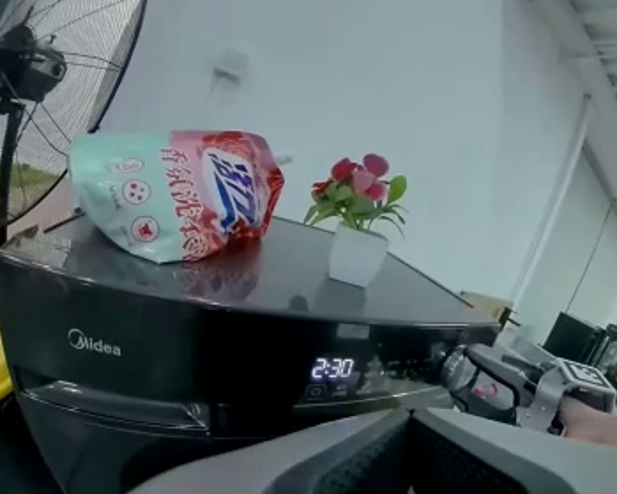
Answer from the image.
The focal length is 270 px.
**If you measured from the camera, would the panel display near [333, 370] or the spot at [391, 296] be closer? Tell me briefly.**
The panel display near [333, 370] is in front.

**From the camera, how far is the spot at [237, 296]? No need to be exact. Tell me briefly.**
Depth: 224 millimeters.

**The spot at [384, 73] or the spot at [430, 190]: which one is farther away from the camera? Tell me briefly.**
The spot at [430, 190], it's more distant.

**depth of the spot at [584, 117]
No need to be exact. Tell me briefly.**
1178 millimeters, roughly.

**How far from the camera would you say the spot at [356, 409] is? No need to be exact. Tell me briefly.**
Maybe 254 millimeters.

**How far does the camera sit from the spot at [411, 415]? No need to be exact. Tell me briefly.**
It's 85 millimeters away.

